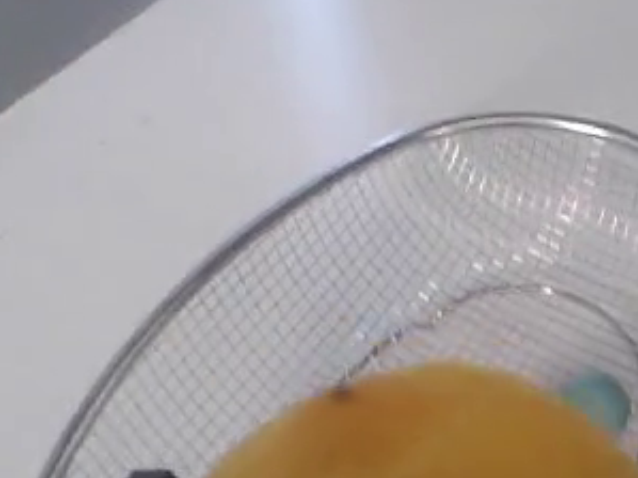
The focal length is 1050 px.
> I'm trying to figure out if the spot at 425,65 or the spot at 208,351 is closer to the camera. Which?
The spot at 208,351 is closer.
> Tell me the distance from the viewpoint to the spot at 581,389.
About 400mm from the camera.
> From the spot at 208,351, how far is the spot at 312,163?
About 152mm apart.
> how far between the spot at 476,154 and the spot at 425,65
143mm
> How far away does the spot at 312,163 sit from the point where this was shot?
531mm or so.
